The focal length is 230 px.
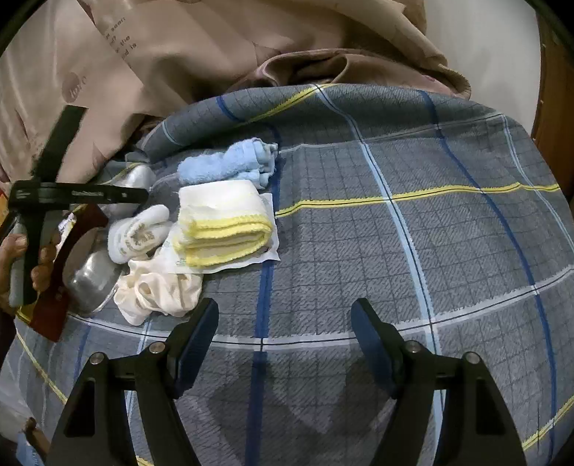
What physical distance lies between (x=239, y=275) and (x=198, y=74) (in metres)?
0.29

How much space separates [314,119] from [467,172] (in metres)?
0.18

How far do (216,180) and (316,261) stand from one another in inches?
5.45

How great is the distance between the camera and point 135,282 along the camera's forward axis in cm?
14.9

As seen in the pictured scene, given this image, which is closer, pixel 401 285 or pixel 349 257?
pixel 401 285

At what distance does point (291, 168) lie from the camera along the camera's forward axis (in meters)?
0.24

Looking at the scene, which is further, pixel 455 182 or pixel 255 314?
pixel 455 182

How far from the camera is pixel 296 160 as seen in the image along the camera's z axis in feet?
0.80

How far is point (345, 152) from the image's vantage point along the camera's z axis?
237 millimetres

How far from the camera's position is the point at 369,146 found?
235mm

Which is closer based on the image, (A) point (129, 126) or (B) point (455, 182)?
(B) point (455, 182)

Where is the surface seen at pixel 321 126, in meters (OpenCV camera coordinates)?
(0.041, -0.129, 0.251)

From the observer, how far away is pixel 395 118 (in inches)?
8.41

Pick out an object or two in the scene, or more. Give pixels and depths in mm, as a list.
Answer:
- blue towel (231, 163): 214 mm
- small grey sock (139, 233): 161 mm
- cream garment (157, 290): 136 mm

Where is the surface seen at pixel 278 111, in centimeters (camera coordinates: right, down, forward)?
(-0.9, -14.0, 23.4)

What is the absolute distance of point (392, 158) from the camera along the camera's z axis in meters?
0.21

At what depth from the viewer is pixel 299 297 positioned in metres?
0.14

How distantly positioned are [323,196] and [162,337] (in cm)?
17.8
